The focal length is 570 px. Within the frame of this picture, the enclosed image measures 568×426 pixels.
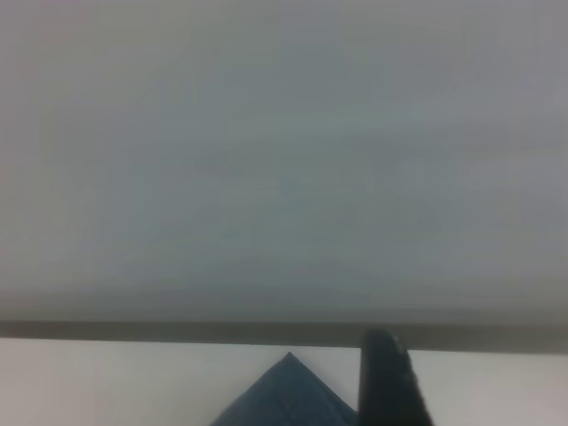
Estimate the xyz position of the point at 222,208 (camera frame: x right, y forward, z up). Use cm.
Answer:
(-6.6, 61.3, 0.5)

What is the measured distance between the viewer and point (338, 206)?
588mm

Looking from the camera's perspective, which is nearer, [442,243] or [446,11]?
[446,11]

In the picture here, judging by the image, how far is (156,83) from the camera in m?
0.496

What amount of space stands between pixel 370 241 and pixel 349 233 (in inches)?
0.99

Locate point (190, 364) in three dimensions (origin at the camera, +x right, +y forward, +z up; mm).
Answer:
(-115, 706, -187)

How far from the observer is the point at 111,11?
0.449m

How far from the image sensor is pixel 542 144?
49.8 cm

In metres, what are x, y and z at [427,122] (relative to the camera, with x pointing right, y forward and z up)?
(0.123, 0.494, 0.077)

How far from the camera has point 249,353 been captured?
69.8 centimetres

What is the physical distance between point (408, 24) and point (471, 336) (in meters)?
0.424

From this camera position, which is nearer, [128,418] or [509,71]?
[509,71]

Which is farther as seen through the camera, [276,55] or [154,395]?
[154,395]

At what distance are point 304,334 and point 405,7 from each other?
0.460 meters

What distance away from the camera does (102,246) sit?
69.4 cm

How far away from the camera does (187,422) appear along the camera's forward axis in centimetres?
66.4

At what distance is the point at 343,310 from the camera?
733mm

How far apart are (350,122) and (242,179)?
131 mm

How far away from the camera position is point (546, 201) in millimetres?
550

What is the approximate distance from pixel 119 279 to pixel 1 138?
247 mm

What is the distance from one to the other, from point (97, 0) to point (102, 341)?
0.461m
